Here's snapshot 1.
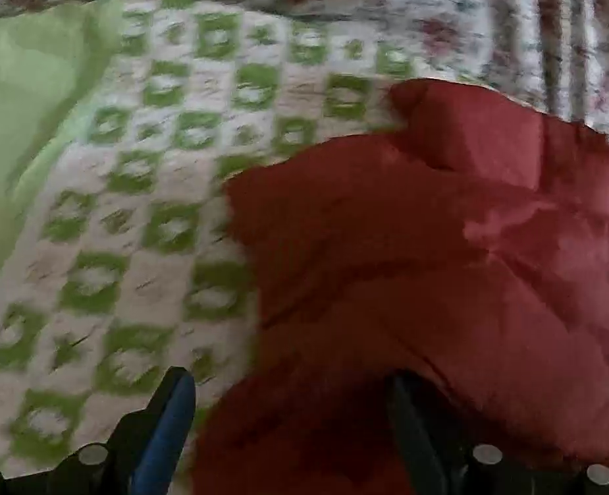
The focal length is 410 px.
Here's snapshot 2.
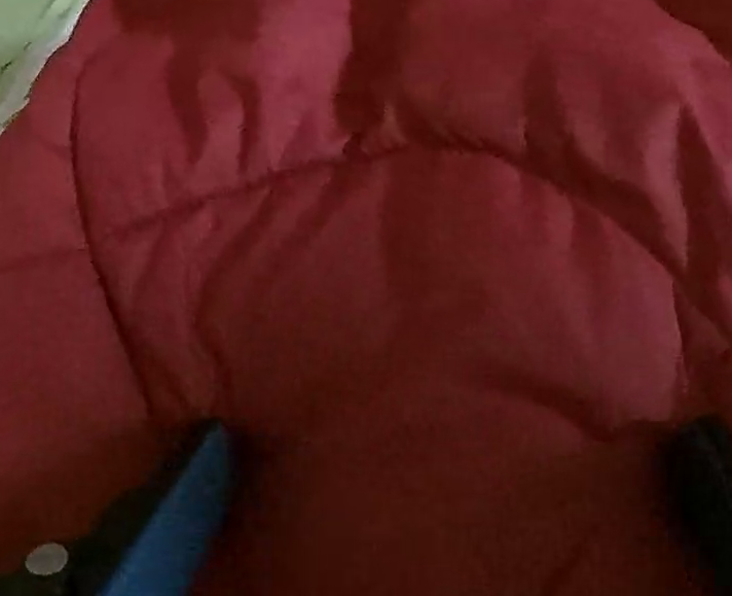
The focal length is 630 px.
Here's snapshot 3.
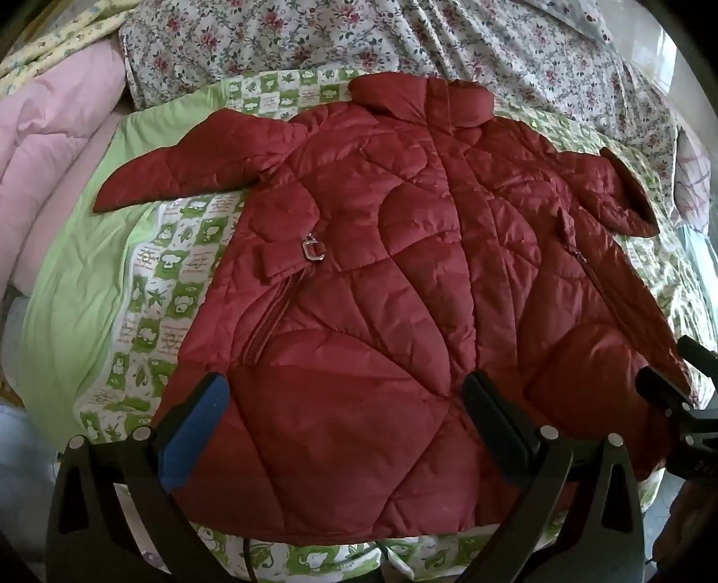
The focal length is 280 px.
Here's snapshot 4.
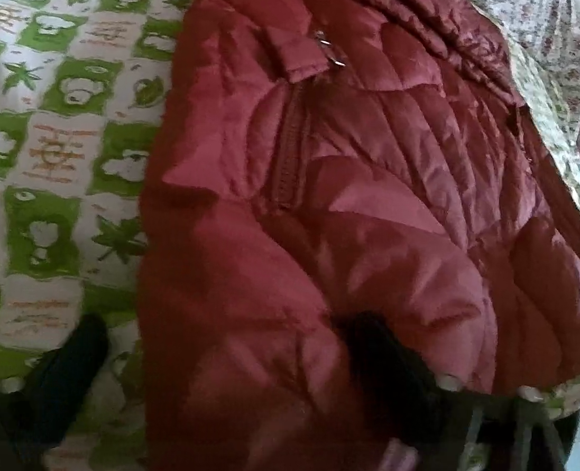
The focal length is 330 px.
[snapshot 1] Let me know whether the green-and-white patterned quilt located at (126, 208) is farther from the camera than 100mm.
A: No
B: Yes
B: Yes
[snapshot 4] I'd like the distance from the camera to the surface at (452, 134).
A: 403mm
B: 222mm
B: 222mm
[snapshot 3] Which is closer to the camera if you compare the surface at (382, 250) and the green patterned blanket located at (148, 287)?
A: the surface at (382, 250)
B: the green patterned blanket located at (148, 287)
A: the surface at (382, 250)
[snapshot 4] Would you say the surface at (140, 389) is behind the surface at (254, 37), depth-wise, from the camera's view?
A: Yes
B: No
B: No
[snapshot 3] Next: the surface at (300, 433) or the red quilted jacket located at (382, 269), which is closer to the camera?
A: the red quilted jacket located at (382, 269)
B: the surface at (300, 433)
B: the surface at (300, 433)
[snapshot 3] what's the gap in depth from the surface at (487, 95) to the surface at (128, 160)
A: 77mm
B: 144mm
A: 77mm
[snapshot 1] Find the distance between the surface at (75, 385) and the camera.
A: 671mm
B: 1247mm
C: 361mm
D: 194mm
D: 194mm
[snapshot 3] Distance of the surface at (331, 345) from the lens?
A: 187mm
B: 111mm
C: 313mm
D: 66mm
A: 187mm
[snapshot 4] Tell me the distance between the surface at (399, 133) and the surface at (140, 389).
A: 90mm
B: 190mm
B: 190mm
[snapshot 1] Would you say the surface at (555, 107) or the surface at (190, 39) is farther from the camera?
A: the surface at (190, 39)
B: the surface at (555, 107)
B: the surface at (555, 107)
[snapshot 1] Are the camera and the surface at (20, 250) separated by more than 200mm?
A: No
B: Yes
B: Yes
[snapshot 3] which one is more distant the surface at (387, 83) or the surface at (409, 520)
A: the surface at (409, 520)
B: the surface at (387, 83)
B: the surface at (387, 83)
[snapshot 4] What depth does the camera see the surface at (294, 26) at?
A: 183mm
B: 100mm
A: 183mm
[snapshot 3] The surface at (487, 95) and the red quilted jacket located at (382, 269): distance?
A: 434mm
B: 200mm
A: 434mm
